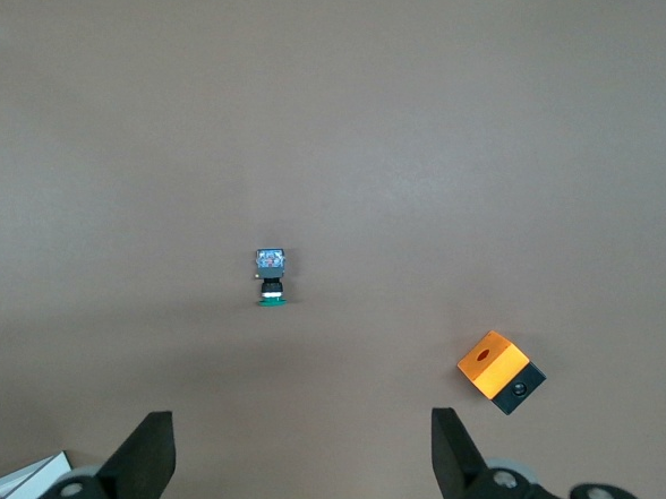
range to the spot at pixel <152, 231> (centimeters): 61.7
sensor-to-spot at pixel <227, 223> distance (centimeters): 61.6
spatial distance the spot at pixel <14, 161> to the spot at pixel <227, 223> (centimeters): 31.3
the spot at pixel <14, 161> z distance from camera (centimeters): 61.2
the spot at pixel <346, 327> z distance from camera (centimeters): 62.4
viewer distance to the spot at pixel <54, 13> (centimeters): 60.1
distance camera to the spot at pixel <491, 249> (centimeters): 61.6
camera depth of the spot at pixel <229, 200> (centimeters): 61.4
